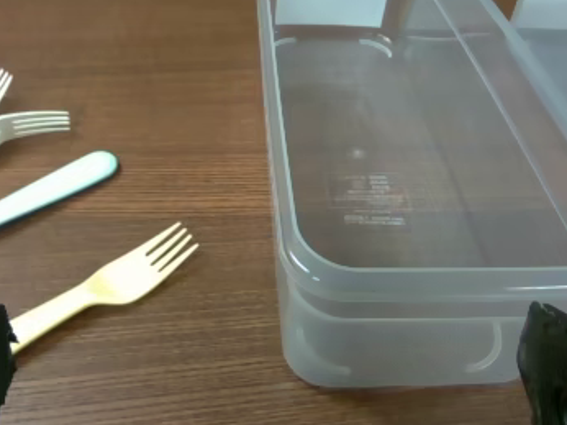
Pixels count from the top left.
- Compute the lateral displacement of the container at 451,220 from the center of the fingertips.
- 10.6 centimetres to the right
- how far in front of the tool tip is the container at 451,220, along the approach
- Approx. 18.6 centimetres
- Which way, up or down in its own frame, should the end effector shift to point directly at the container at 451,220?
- Down
